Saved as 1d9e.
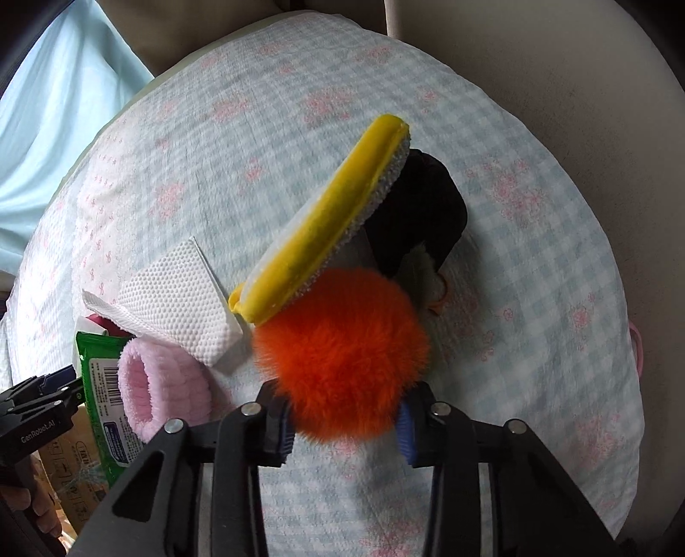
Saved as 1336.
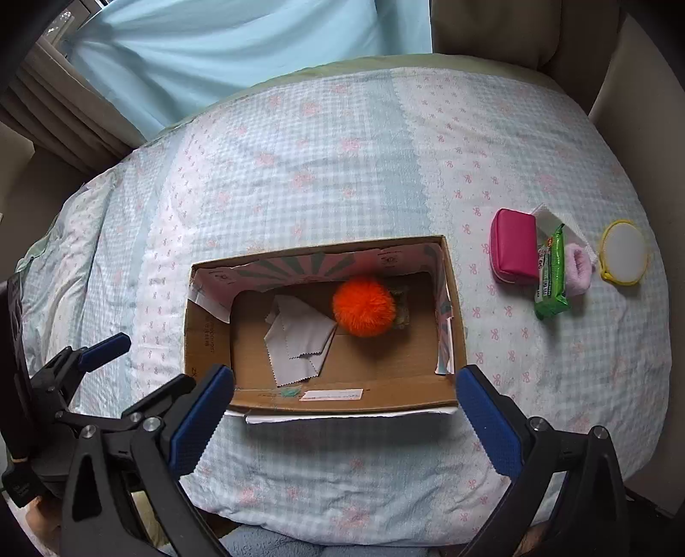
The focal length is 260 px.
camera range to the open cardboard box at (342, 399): 0.255 metres.
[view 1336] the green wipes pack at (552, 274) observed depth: 0.252 metres.
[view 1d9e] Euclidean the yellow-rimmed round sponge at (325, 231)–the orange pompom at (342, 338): 0.039 metres.
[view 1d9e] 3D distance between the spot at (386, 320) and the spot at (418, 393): 0.031 metres.
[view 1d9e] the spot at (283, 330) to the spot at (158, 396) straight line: 0.097 metres.
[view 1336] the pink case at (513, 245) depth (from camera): 0.291 metres.
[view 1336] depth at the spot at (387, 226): 0.378 metres.
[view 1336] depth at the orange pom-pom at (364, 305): 0.291 metres.
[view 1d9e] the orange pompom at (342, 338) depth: 0.093 metres.
